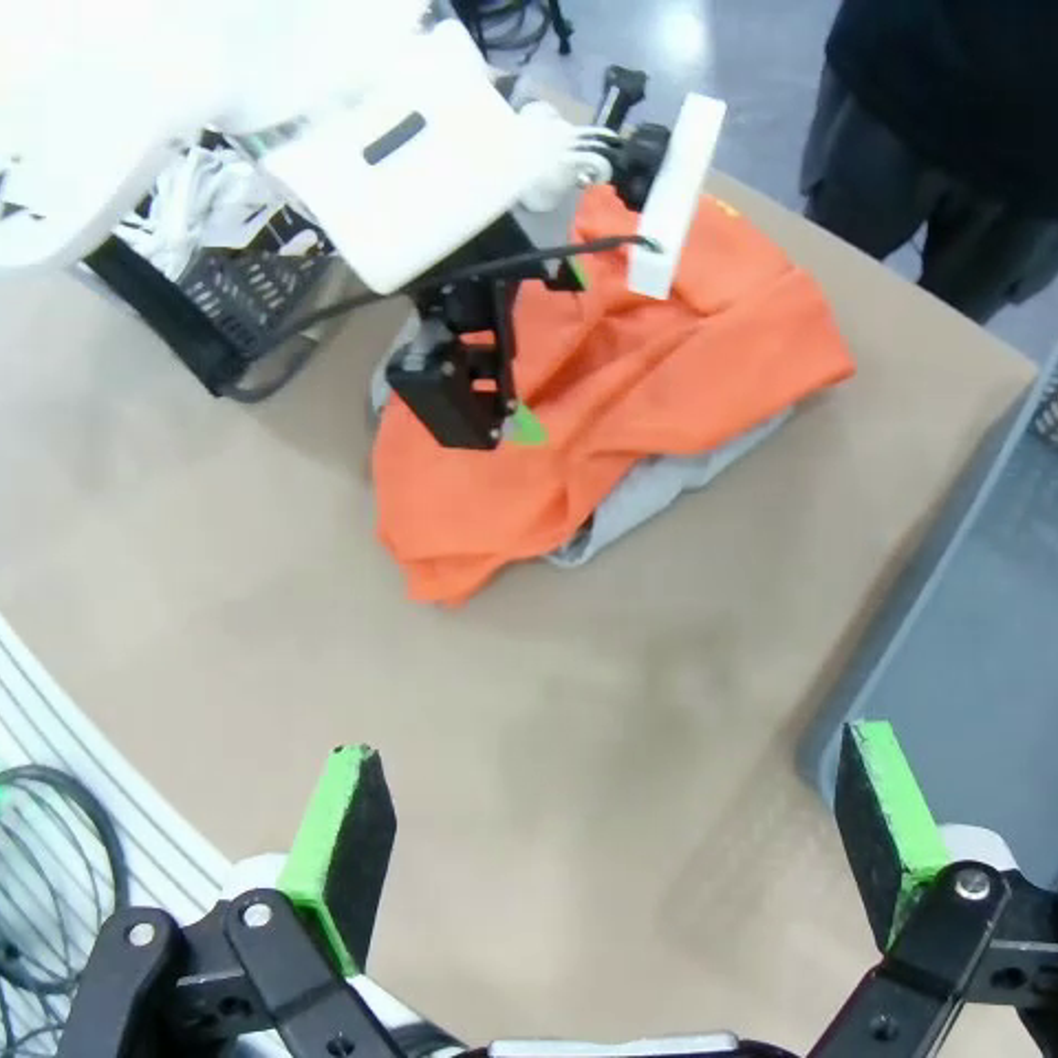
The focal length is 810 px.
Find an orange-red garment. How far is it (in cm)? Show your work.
Position in the image: (629, 375)
Opposite edges: (380, 511), (794, 267)
Apparent size = √((794 − 380)² + (511 − 267)²) = 481 px
True size ≈ 28.3 cm
Depth = focal length × true size / apparent size = 810 × 28.3 / 481 = 47.7 cm
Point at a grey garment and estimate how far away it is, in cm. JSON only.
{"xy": [990, 254], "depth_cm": 77.7}
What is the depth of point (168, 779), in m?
0.465
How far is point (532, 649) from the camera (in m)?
0.483
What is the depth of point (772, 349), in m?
0.432
